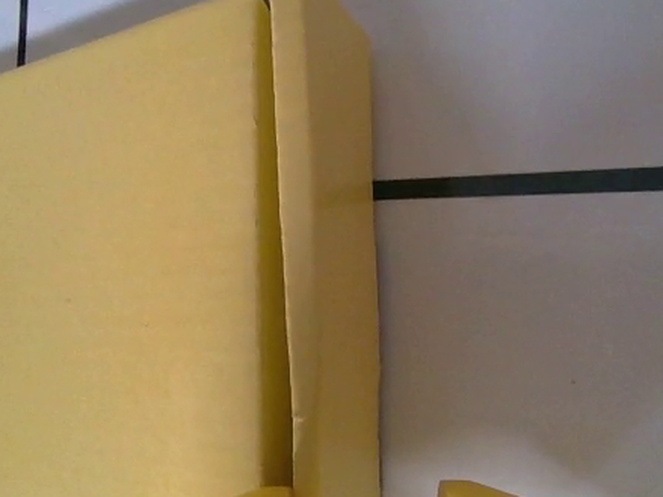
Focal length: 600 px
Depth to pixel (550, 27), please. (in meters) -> 0.11
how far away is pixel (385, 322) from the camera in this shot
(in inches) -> 5
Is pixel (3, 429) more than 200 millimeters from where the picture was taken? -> no
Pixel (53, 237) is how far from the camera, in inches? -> 5
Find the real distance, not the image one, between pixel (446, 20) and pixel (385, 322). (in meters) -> 0.06
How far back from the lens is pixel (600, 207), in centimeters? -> 10
